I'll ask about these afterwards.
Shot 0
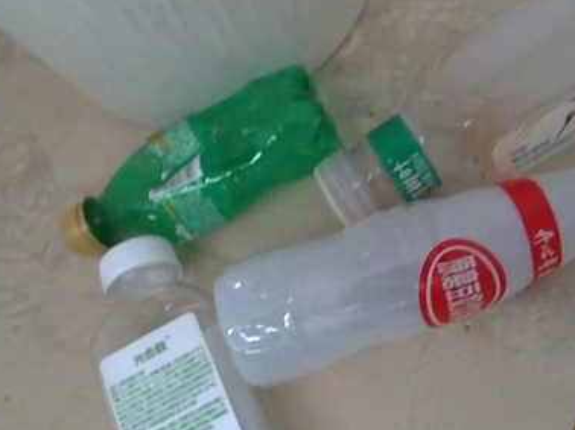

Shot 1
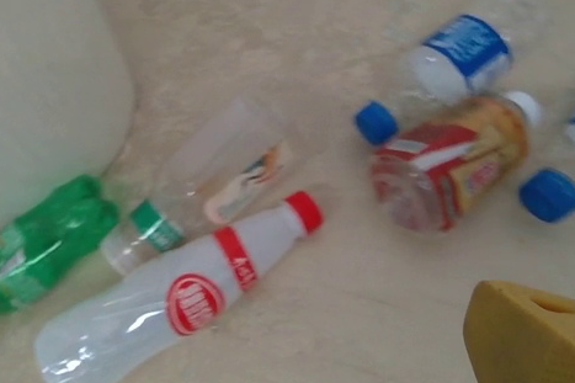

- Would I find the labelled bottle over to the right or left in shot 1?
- Left
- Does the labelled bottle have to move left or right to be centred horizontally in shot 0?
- Left
